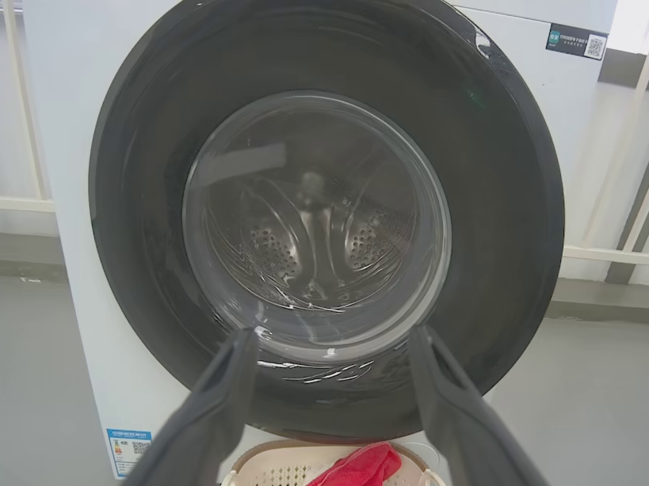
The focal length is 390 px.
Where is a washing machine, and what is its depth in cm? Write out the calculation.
Position in the image: (310, 148)
Edges: (61, 238), (562, 238)
Apparent size = 562 - 61 = 501 px
True size ≈ 53.7 cm
Distance = focal length × true size / apparent size = 390 × 53.7 / 501 = 41.8 cm
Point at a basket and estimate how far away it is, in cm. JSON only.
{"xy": [274, 467], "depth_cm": 57.1}
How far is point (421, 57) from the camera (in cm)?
34.4
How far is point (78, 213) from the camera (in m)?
0.438
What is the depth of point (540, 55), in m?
0.395
